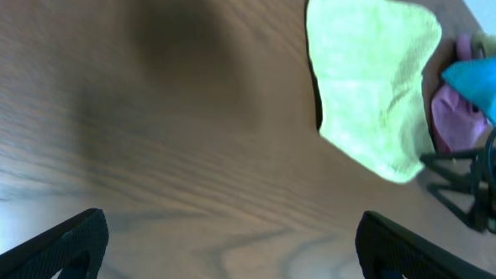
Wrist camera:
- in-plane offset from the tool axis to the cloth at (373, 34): Right: 21.1 centimeters / up: 2.2 centimeters.
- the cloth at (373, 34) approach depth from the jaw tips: 34.5 centimeters.
